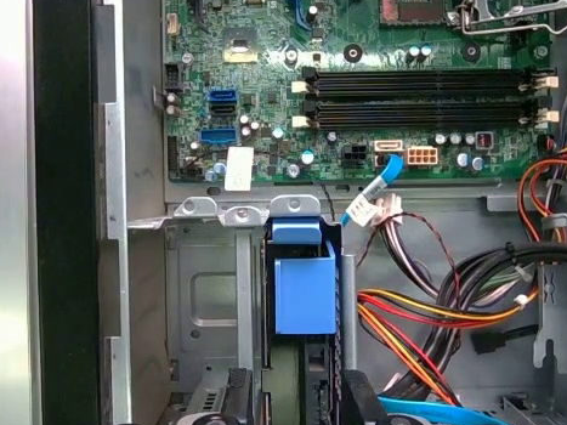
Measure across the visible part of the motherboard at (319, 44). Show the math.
Actual size ≈ 24.4 cm
Opposite edges: (164, 44), (549, 44)
Size in the image = 549 - 164 = 385 px
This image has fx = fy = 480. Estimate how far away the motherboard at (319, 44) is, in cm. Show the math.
Distance from the camera = focal length · actual size / size in the image = 480 · 24.4 / 385 = 30.4 cm
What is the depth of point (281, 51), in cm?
30.5
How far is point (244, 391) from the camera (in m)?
0.14
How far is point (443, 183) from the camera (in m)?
0.31
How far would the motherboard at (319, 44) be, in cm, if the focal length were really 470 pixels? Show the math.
Distance from the camera = focal length · actual size / size in the image = 470 · 24.4 / 385 = 29.8 cm
